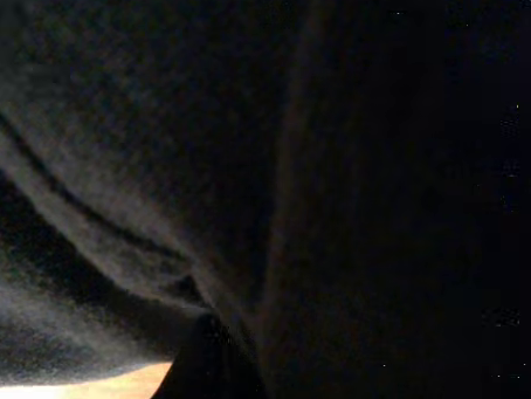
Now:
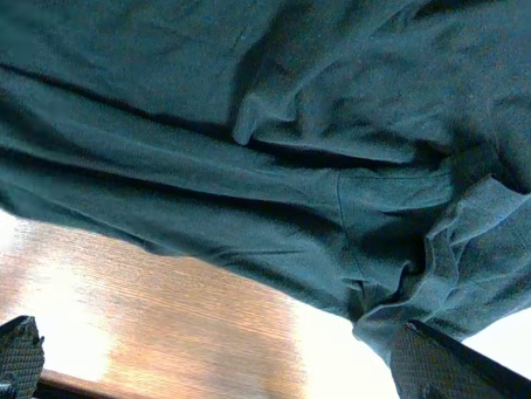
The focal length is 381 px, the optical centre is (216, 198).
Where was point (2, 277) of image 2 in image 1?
out of view
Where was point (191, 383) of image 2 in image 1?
out of view
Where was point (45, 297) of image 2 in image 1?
out of view
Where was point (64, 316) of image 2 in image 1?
out of view
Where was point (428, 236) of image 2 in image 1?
out of view
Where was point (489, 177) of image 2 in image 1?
out of view
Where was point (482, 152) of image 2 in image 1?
out of view
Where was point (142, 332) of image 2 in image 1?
out of view
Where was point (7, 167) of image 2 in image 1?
out of view
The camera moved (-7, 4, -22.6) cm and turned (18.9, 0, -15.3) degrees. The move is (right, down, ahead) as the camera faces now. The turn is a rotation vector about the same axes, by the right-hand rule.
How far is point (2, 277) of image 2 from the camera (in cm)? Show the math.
Match in image 1: out of view, so can't triangulate
Estimated depth ≈ 38.5 cm
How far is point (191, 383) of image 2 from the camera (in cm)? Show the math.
Match in image 1: out of view, so can't triangulate
Estimated depth ≈ 38.7 cm
